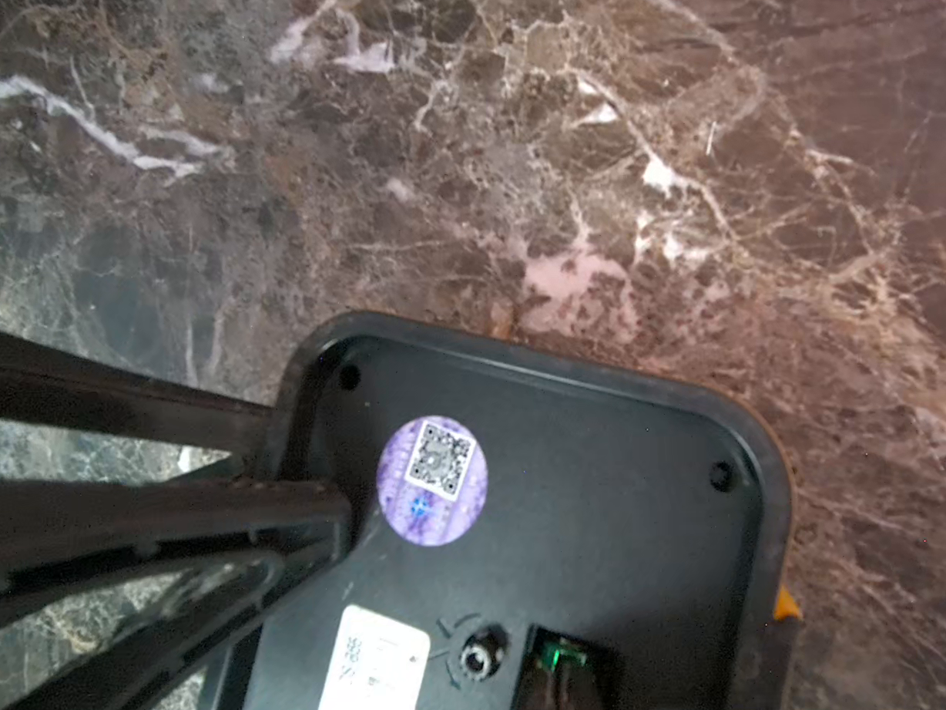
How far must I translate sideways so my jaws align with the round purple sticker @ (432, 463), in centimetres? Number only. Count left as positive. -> 2.4
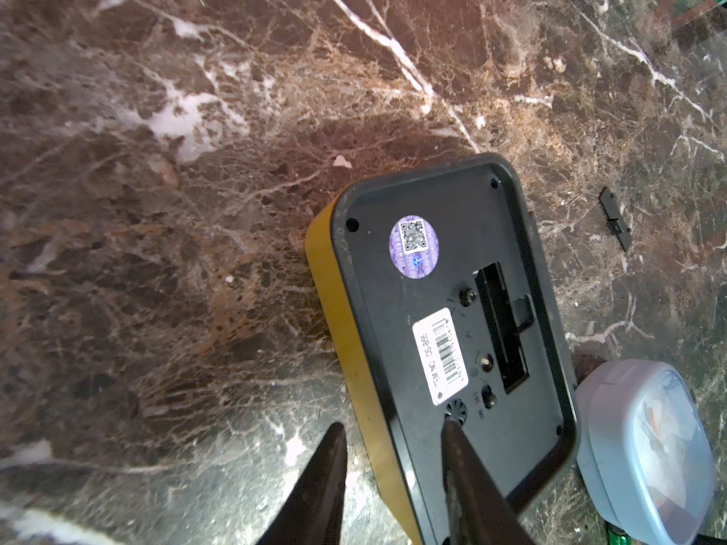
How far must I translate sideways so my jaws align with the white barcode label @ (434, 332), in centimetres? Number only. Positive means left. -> -1.7
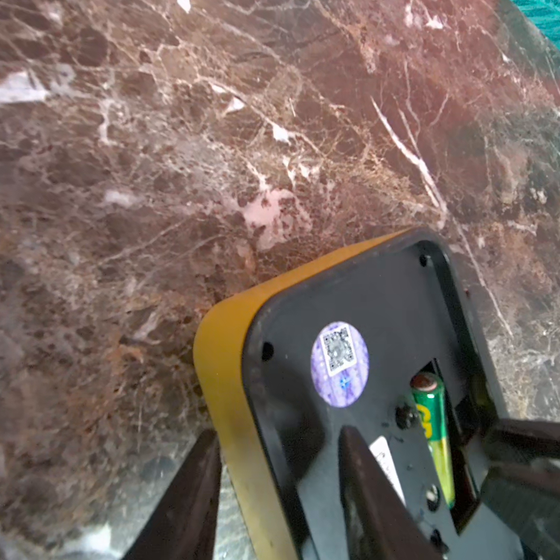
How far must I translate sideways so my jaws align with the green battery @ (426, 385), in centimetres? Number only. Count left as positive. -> -5.4
